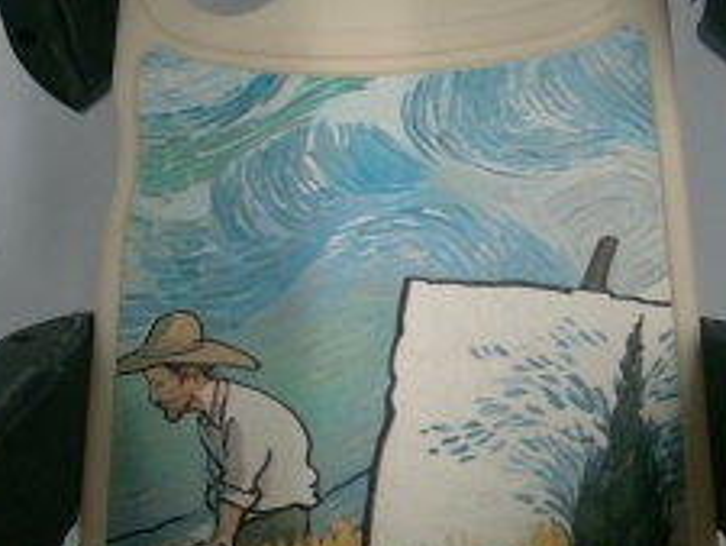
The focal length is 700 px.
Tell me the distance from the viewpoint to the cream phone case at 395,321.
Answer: It's about 0.08 metres away.
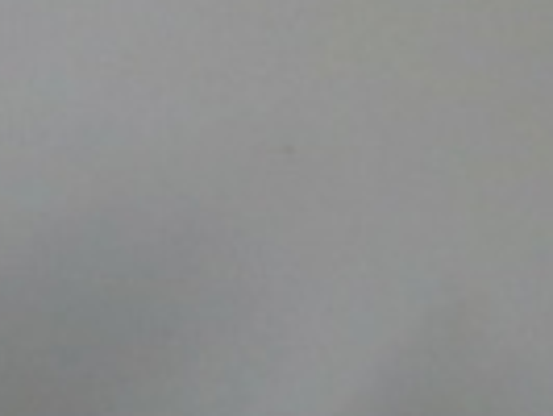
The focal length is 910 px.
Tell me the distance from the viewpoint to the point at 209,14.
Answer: It's about 0.22 metres away.
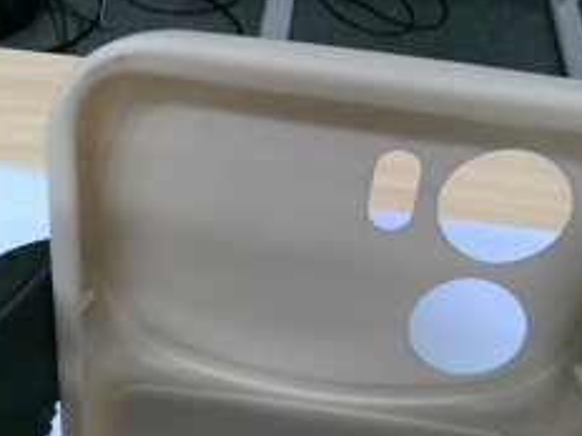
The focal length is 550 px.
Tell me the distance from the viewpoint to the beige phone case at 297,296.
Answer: It's about 0.08 metres away.
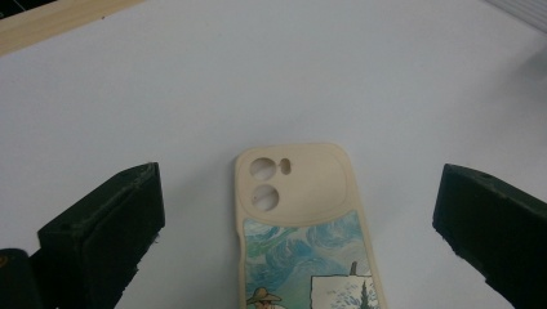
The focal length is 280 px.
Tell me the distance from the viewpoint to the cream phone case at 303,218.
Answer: It's about 0.18 metres away.
